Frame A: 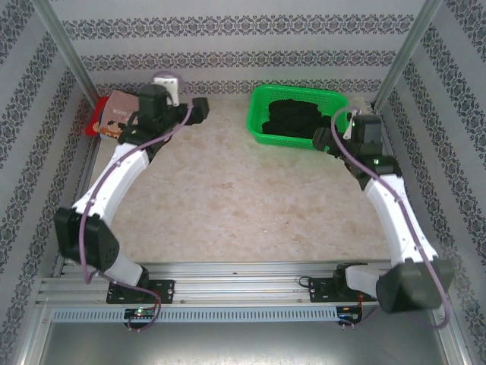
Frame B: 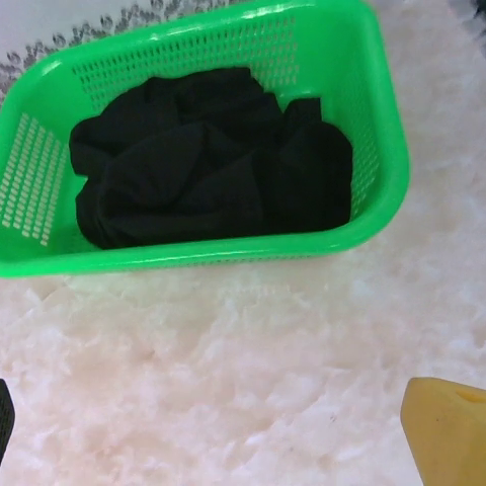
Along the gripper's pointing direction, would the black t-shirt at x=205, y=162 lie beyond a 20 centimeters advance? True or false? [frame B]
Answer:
True
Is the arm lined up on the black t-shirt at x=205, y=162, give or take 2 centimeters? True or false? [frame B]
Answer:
True
